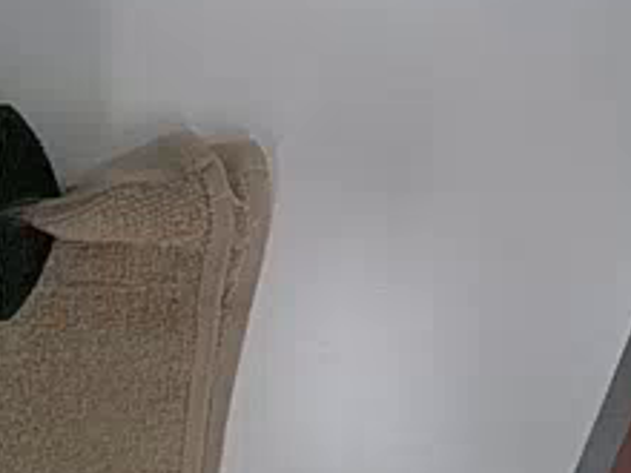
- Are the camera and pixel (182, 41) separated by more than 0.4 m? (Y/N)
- N
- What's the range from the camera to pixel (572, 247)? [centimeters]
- 32.0 cm
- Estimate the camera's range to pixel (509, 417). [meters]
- 0.355 m
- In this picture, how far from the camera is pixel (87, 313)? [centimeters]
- 22.3 cm
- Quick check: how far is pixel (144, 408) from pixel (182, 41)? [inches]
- 5.7 in
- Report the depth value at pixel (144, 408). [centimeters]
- 24.7 cm
